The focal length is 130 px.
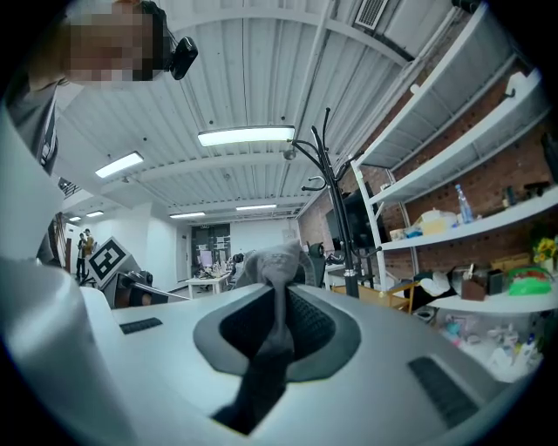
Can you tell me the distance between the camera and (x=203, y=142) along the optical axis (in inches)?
54.68

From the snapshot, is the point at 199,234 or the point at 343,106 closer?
the point at 343,106

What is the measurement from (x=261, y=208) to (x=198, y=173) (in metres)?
2.38

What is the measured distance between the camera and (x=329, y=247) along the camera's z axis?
3.18 metres

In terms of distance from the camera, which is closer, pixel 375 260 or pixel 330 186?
pixel 330 186

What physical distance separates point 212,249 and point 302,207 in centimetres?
363.4

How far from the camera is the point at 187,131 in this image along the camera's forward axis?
4.885 feet

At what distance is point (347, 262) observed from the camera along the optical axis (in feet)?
1.54

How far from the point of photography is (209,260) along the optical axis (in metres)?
2.67

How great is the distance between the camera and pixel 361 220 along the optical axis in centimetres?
148.9

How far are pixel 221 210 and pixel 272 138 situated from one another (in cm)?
351.8

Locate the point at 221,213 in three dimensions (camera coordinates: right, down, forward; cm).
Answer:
(-204.4, -28.0, 436.5)

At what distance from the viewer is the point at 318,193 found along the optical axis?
338.1cm

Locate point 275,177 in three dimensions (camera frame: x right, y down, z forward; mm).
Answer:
(-86, -1091, 3110)

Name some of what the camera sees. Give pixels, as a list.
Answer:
- fabric [274,270]

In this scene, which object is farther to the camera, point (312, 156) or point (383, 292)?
point (312, 156)

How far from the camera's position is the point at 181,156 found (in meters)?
1.92

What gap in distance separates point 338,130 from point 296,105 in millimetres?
871
